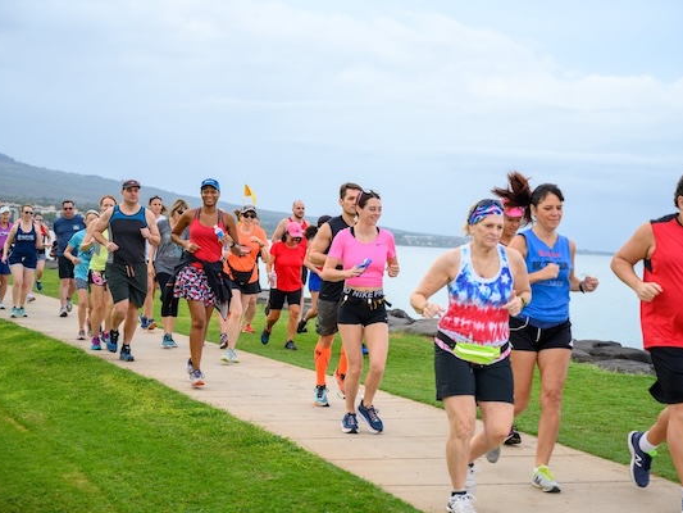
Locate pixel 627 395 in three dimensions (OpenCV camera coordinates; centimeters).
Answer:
(341, 166, 1252)

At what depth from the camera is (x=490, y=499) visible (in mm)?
7364

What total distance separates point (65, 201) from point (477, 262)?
1510 centimetres

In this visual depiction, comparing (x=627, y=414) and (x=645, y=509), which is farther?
(x=627, y=414)

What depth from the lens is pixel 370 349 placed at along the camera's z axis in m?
9.58

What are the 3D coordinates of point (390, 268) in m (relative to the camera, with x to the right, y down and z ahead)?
(0.46, 0.12, 9.92)

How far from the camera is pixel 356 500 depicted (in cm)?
713

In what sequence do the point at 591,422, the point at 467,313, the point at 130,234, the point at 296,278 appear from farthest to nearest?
the point at 296,278 > the point at 130,234 > the point at 591,422 > the point at 467,313

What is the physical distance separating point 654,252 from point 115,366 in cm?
793

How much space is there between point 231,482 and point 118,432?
2.07 m

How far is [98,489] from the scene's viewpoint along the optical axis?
7508mm

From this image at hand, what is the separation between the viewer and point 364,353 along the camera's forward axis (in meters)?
16.5

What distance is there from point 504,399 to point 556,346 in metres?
1.08

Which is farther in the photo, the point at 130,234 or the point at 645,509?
the point at 130,234

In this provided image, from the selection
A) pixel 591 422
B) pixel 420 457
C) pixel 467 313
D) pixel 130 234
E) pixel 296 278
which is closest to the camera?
pixel 467 313

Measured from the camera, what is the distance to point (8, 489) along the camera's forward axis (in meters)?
7.52

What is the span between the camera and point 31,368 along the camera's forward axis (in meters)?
13.2

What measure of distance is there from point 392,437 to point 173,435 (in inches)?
77.6

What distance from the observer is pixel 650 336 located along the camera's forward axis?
287 inches

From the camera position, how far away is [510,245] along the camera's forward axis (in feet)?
26.6

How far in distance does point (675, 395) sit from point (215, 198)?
6342mm

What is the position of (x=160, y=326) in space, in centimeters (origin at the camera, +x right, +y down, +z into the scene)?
(-342, 132, 1990)
